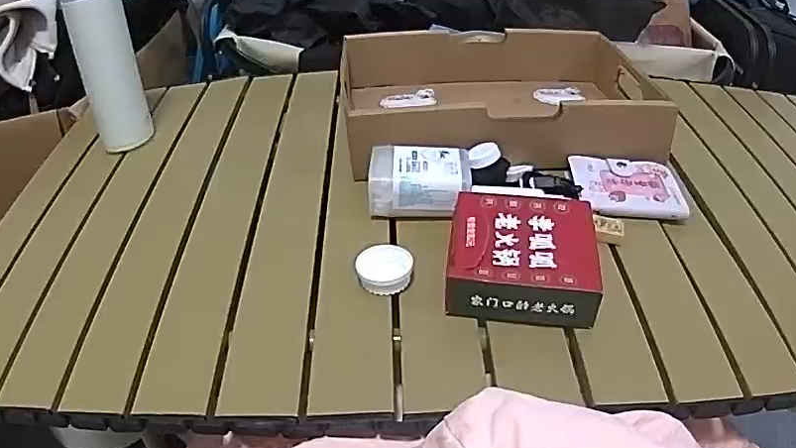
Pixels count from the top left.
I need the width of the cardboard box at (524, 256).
roughly 10.5 cm

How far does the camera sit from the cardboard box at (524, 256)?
roughly 41.0 cm

